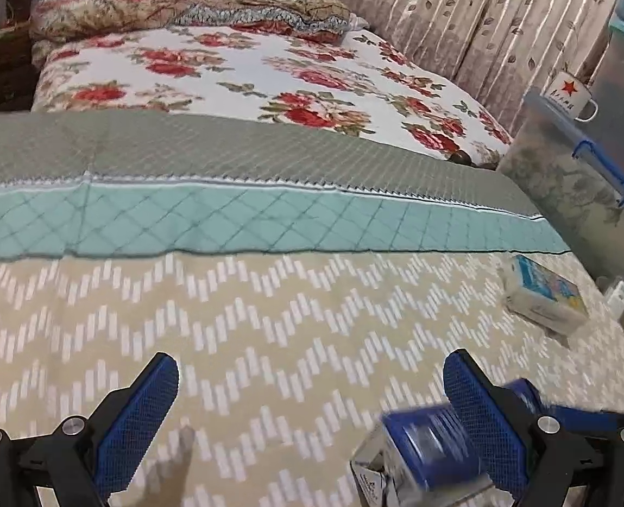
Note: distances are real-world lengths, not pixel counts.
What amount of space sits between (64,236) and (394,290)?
0.25m

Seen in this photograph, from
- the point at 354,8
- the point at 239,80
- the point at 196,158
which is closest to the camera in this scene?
the point at 196,158

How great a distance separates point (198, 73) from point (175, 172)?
53.2 centimetres

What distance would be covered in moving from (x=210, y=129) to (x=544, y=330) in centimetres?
42.5

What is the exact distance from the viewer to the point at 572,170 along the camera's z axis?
1.692ft

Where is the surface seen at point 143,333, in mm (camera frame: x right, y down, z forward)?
(-92, 43, 162)

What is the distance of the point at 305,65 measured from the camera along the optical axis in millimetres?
893

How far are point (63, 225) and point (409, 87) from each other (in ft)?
3.80

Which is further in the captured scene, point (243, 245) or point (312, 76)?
point (312, 76)

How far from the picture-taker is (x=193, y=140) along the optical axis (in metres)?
0.32

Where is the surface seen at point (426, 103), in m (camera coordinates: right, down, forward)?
(0.371, -0.490, 0.965)

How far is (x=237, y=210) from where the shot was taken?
0.840 feet

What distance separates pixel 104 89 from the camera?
0.49m

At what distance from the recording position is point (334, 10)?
1.17 meters

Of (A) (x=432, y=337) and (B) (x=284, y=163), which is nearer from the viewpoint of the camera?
(A) (x=432, y=337)

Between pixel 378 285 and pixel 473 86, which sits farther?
pixel 473 86

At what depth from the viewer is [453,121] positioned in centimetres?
92.2

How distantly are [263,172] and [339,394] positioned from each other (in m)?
0.21

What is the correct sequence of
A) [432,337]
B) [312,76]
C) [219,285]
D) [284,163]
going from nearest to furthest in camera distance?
[219,285]
[432,337]
[284,163]
[312,76]

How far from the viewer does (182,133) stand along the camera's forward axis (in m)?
0.32

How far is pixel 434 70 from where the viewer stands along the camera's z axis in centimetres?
129.9

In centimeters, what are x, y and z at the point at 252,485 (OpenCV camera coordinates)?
(-2.8, 10.9, 12.8)

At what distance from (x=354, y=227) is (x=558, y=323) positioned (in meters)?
0.23
